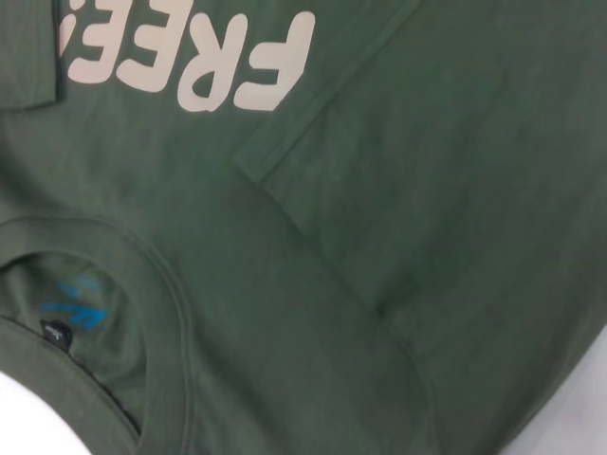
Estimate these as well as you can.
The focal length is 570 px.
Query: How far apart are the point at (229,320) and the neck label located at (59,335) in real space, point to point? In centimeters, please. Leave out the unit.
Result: 10.1
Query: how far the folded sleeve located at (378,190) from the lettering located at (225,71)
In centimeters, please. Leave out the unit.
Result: 10.3
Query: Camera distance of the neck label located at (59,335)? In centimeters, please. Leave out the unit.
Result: 29.2
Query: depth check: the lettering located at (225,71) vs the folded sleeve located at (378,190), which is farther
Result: lettering
